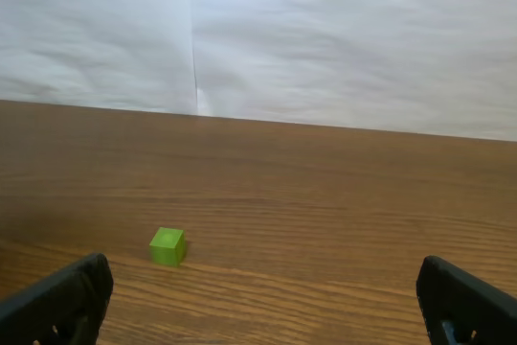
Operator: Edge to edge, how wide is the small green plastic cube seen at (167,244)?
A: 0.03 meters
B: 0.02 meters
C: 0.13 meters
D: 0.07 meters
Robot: A
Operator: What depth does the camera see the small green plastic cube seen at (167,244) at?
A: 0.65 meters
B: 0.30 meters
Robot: B
